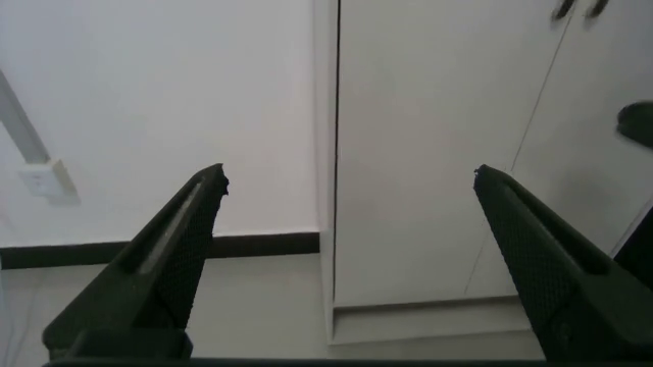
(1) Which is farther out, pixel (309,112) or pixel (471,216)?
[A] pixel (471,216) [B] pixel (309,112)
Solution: [B] pixel (309,112)
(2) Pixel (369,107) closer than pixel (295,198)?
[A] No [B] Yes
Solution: [B] Yes
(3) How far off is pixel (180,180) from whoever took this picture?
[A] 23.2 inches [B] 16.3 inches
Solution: [A] 23.2 inches
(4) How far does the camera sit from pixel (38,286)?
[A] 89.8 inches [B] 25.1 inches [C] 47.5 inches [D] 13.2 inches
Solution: [B] 25.1 inches
